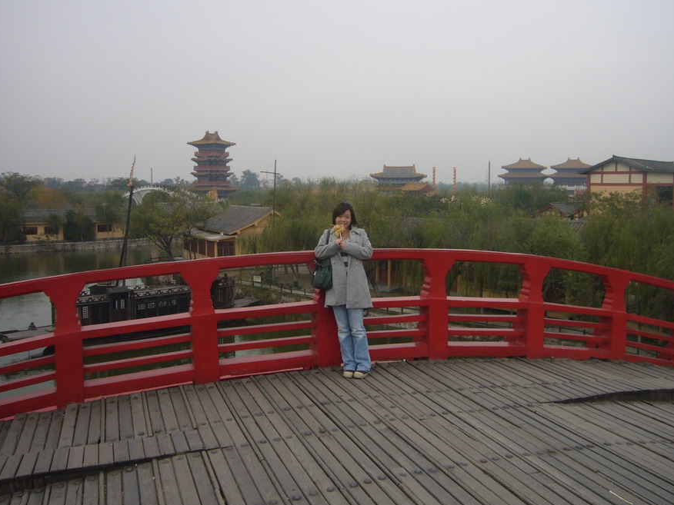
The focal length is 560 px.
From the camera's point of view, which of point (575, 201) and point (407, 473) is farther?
point (575, 201)

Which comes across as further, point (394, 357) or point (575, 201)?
point (575, 201)

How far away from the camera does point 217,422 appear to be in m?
3.28

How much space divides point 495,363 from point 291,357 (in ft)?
5.75

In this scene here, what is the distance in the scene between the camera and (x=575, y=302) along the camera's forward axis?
19.7m

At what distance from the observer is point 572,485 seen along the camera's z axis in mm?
2667

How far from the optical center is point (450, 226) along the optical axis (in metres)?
26.8

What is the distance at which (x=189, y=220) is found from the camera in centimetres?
4182

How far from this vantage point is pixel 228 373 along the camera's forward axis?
409 cm

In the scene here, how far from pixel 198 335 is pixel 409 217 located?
27747 millimetres

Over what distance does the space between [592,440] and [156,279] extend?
39.6 m

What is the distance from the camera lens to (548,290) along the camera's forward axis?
21312 millimetres

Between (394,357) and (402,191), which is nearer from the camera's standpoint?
(394,357)

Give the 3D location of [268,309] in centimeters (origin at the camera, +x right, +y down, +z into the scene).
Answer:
(-51, 42, 416)

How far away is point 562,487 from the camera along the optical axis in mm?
2638

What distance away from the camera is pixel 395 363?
15.0ft

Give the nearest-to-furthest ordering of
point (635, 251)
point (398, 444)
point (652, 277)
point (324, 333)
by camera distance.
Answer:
1. point (398, 444)
2. point (324, 333)
3. point (652, 277)
4. point (635, 251)

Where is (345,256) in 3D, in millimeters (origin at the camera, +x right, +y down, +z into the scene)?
(68, 30, 4226)

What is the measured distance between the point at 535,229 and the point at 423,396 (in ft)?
66.1

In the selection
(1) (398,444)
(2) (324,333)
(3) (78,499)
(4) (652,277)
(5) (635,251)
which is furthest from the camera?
(5) (635,251)

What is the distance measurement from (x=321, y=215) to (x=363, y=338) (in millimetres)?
32787

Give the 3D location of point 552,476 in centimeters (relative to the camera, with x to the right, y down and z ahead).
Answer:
(107, 112, 274)

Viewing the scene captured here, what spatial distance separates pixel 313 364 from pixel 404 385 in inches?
30.3
